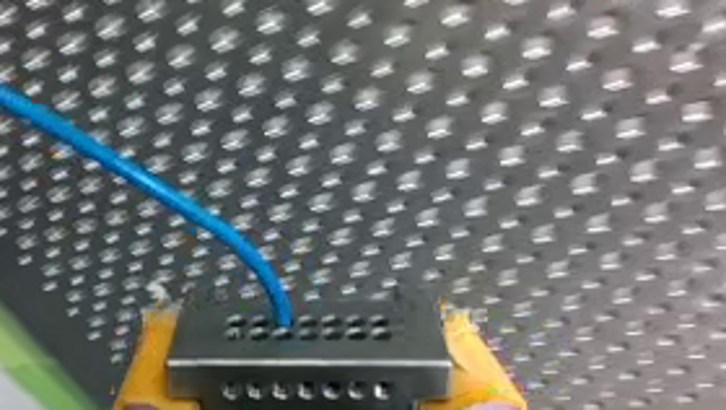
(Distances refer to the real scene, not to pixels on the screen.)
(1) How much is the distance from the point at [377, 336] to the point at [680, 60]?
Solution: 181mm.
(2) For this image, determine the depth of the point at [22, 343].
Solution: 441mm.
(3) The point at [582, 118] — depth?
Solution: 275mm.
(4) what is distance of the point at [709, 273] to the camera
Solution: 309mm.
